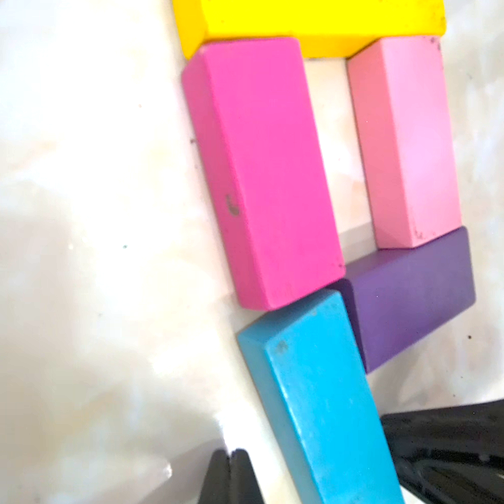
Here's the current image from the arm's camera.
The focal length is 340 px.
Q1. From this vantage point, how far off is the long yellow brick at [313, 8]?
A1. 3 inches

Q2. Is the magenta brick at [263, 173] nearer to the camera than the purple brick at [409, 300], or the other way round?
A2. the magenta brick

